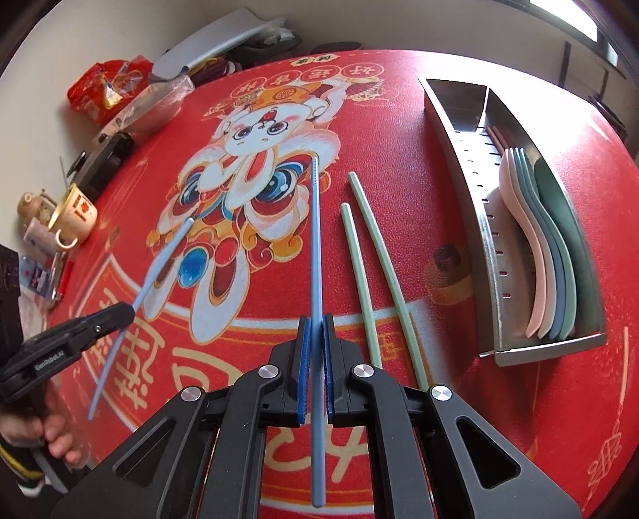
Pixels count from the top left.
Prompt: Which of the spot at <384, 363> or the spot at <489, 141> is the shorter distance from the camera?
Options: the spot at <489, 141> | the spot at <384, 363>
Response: the spot at <384, 363>

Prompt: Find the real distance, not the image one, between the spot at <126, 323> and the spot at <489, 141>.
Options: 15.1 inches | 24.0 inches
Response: 15.1 inches

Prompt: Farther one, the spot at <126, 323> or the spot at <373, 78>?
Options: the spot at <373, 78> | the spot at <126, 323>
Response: the spot at <373, 78>

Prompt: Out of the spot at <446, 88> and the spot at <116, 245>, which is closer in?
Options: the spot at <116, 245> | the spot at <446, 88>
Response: the spot at <446, 88>

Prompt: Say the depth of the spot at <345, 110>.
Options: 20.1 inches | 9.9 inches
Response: 9.9 inches

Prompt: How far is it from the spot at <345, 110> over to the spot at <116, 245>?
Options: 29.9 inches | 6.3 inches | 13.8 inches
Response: 13.8 inches

